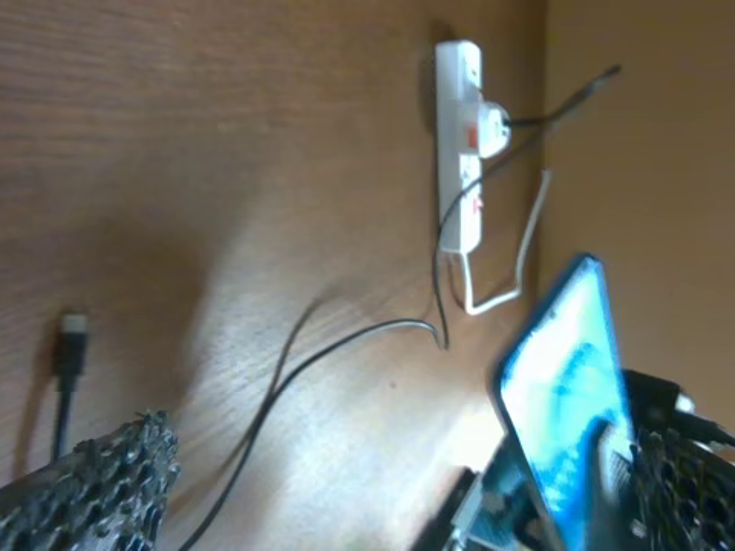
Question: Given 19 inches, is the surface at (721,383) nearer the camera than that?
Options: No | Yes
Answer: No

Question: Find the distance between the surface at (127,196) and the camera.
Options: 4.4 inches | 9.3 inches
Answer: 9.3 inches

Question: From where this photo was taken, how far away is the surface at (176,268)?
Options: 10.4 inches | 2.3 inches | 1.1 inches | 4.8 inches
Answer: 10.4 inches

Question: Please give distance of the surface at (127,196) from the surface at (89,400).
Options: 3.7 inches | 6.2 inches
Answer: 3.7 inches

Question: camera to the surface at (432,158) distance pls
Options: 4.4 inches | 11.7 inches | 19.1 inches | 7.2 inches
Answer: 19.1 inches

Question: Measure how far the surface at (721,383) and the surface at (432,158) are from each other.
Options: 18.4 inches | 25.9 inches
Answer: 25.9 inches

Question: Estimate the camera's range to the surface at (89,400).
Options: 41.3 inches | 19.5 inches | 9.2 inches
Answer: 9.2 inches

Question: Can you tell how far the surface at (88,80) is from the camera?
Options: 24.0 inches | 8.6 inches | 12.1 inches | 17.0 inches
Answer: 8.6 inches

